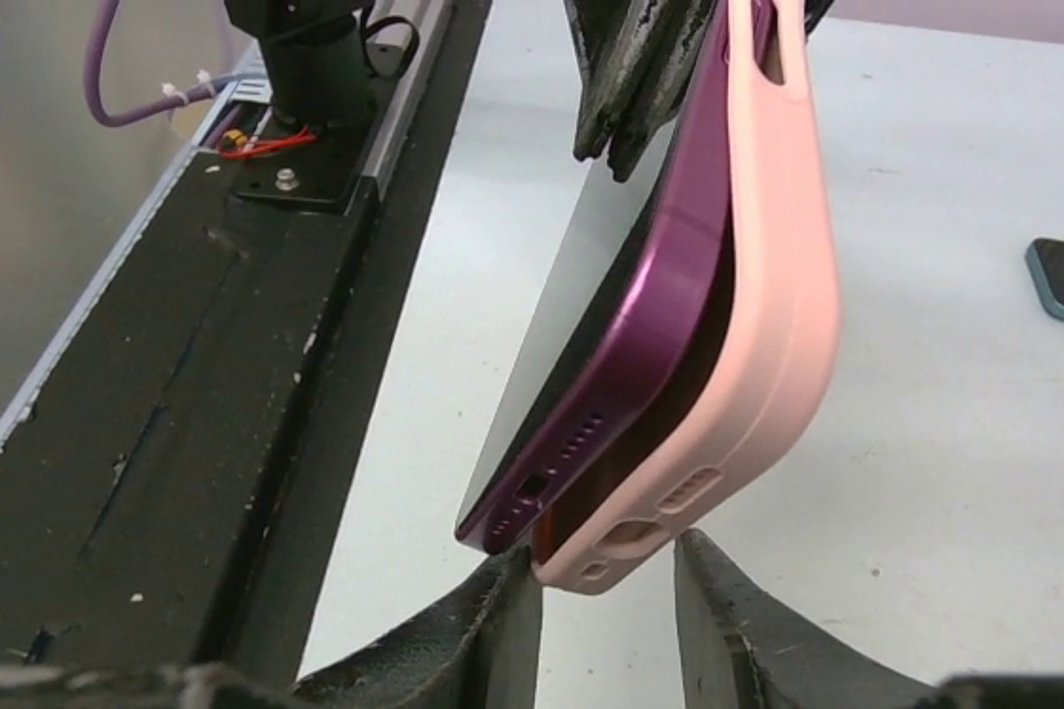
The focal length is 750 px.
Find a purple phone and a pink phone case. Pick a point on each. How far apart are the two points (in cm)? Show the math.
Purple phone: pixel (630, 279), depth ≈ 7.2 cm
Pink phone case: pixel (755, 406), depth ≈ 7.2 cm
Gap across the image ≈ 1.7 cm
Depth gap = 7.2 − 7.2 = 0.0 cm
Distance = √(gap across the image² + depth gap²) = √(1.7² + 0.0²) = 1.7 cm
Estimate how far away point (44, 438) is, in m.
0.34
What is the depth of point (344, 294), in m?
0.43
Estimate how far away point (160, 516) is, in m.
0.32
